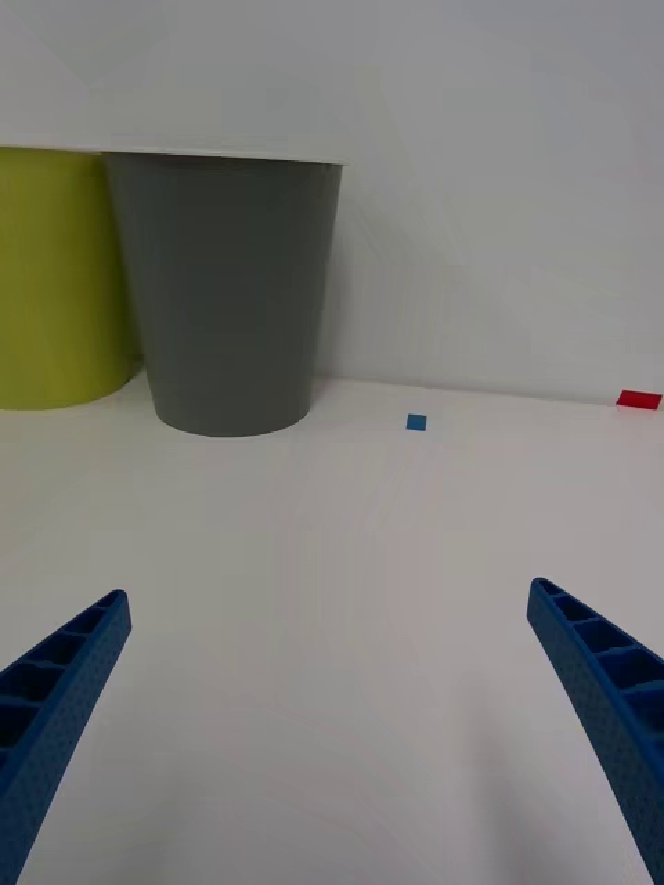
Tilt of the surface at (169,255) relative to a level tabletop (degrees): 81 degrees
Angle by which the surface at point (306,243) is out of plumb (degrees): 9 degrees
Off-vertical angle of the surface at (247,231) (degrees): 13 degrees
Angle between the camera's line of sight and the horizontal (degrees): 26 degrees
